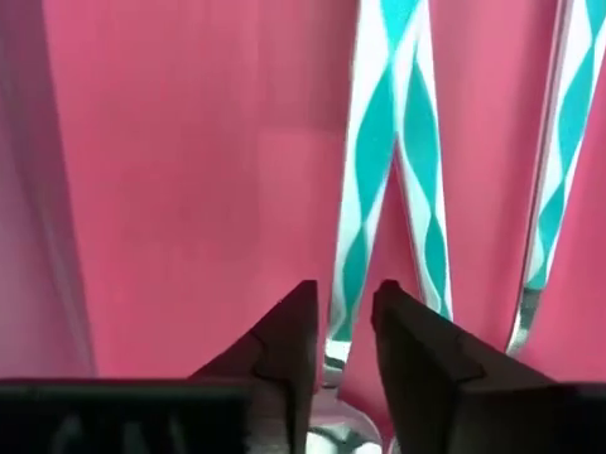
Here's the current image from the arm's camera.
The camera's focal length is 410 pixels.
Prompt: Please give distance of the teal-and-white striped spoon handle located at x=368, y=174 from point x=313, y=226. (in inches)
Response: about 1.1 inches

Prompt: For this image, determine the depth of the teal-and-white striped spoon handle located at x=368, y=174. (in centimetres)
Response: about 9.5 centimetres

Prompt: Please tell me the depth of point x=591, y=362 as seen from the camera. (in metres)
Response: about 0.123 metres

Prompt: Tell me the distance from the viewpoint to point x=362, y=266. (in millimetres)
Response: about 104 millimetres

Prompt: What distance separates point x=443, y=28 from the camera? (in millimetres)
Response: about 97 millimetres

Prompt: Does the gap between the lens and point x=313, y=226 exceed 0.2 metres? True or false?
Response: false

